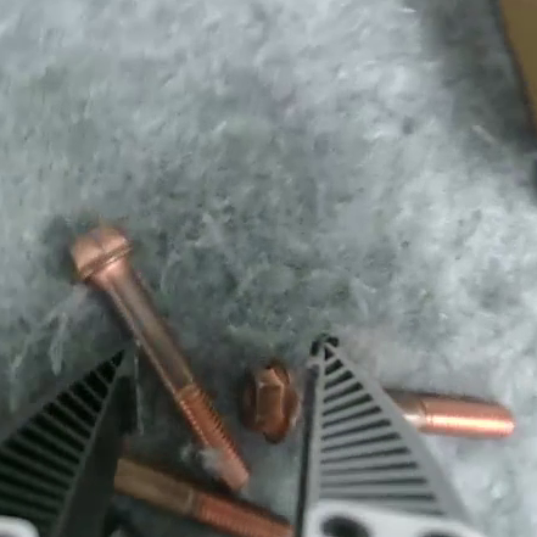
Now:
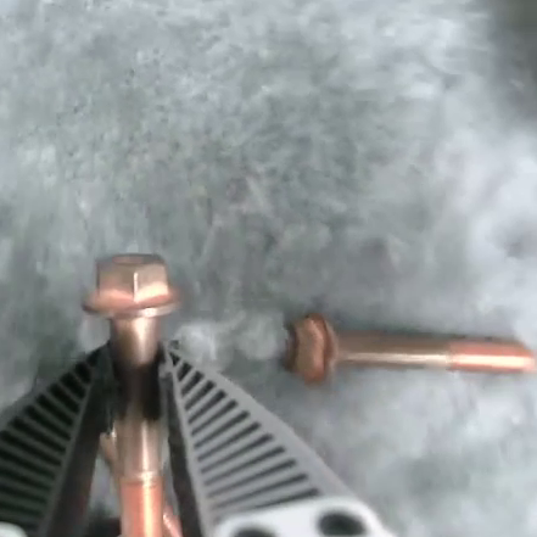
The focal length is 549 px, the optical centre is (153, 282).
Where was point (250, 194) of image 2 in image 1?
[207, 231]
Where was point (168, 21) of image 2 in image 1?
[122, 57]
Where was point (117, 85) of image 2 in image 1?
[68, 116]
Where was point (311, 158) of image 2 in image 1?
[272, 196]
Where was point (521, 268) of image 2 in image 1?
[497, 318]
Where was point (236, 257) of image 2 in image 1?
[192, 298]
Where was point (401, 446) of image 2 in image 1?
hidden
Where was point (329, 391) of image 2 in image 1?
[296, 452]
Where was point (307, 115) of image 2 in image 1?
[266, 153]
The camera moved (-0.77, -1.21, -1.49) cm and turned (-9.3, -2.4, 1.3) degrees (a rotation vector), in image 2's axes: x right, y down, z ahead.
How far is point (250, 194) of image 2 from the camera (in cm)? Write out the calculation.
In image 1: (207, 231)
Lens distortion: small
With the camera's turn undone = (207, 231) rotated by (9.3, 2.4, -1.3) degrees = (230, 137)
Shift in y = 137 − 194 = -57 px
Pixels from centre = 137 − 282 = -145 px
Depth = (focal length × move down − pixels from centre × move ahead) ÷ shift = (549 × (-1.21) − (-145) × (-1.49)) ÷ (-57) = (-664.29 − 216.05) ÷ (-57) = -880.34 ÷ (-57) = 15.4 cm
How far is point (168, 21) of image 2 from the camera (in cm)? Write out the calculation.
In image 1: (122, 57)
Lens distortion: small
With the camera's turn undone = (122, 57) rotated by (9.3, 2.4, -1.3) degrees = (137, -54)
Shift in y = -54 − 21 = -75 px
Pixels from centre = -54 − 282 = -336 px
Depth = (focal length × move down − pixels from centre × move ahead) ÷ shift = (549 × (-1.21) − (-336) × (-1.49)) ÷ (-75) = (-664.29 − 500.64) ÷ (-75) = -1164.93 ÷ (-75) = 15.5 cm
